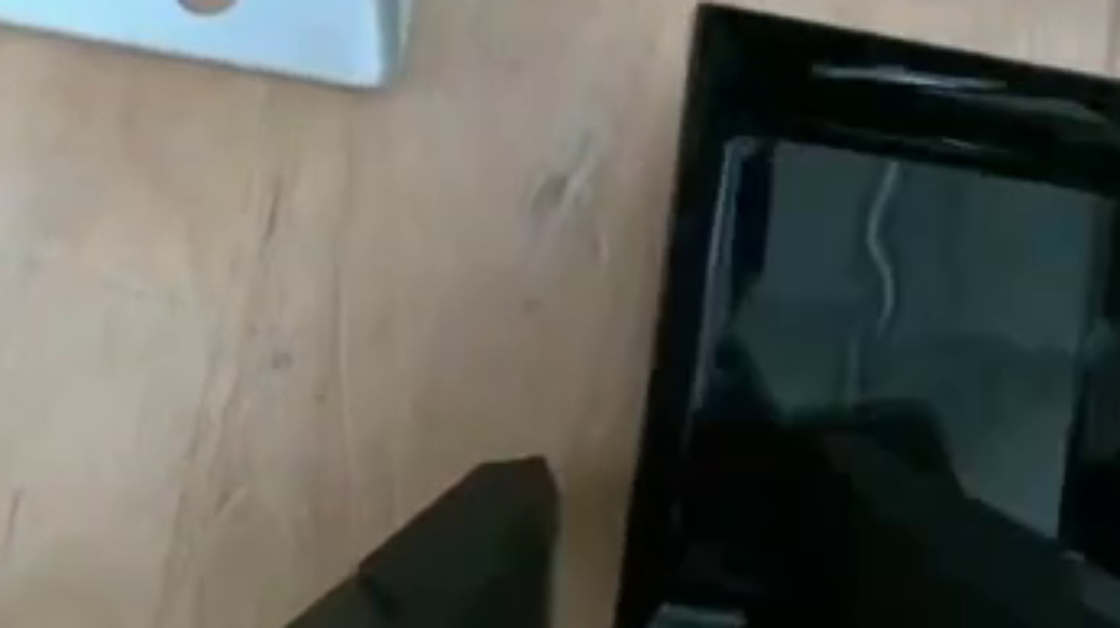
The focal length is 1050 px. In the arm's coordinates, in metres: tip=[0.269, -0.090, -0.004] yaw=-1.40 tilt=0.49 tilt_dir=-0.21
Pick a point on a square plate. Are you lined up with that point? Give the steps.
Square plate: pixel (956, 357)
Going straight down, the gripper lands at: (671, 469)
Gap right in the image ≈ 0.027 m
Gap up in the image ≈ 0.011 m
Image right, in the arm's axes = (cos(yaw), sin(yaw)) = (cos(-1.40), sin(-1.40)) = (0.170, -0.985)
Image up, in the arm's axes = (-sin(yaw), cos(yaw)) = (0.985, 0.170)
Move = gap right × image right + gap up × image up = 0.027 × (0.170, -0.985) + 0.011 × (0.985, 0.170) = (0.015, -0.025) m
Target = tip + move = (0.269, -0.090) + (0.015, -0.025) = (0.284, -0.115) m
Distance to move = √(0.015² + (-0.025)²) = 0.029 m
Lined up (within 0.02 m)? 0.029 ≥ 0.02, so no
